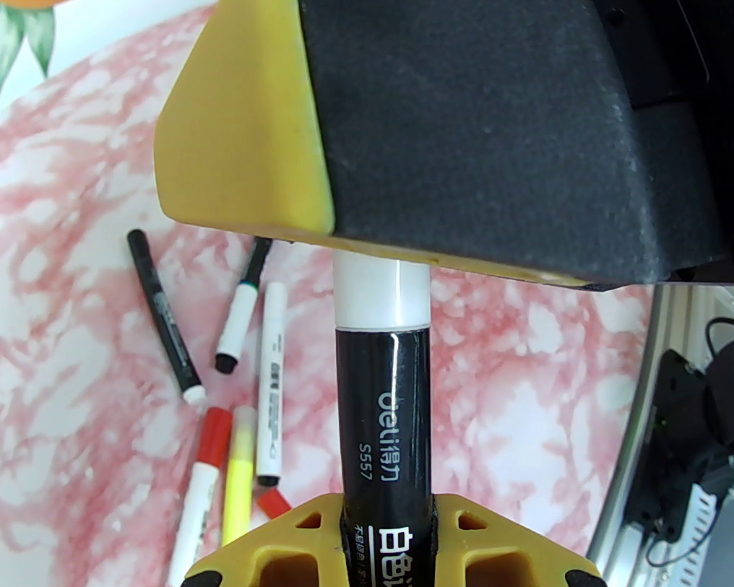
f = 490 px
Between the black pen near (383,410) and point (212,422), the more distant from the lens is point (212,422).
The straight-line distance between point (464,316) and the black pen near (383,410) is 329 mm.
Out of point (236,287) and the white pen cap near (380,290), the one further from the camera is point (236,287).
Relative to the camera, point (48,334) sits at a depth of 288 mm.
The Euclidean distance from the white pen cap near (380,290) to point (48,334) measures 318 mm.
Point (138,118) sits 421 mm from the camera.
